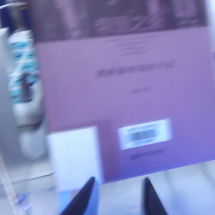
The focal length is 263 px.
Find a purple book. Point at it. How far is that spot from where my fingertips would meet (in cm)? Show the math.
Where the fingertips would meet: at (119, 181), depth ≈ 9.5 cm
Purple book: at (129, 81), depth ≈ 20.7 cm
Ahead = object depth - fingertip depth = 20.7 - 9.5 = 11.2 cm
Right of the fingertips ≈ -0.4 cm
Down from the fingertips ≈ -3.4 cm
Straight-line distance = sqrt(ahead^2 + right^2 + down^2) = sqrt(11.2^2 + (-0.4)^2 + (-3.4)^2) = 11.7 cm
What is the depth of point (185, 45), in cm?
21.8
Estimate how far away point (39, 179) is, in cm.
23.2
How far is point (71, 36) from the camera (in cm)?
19.6
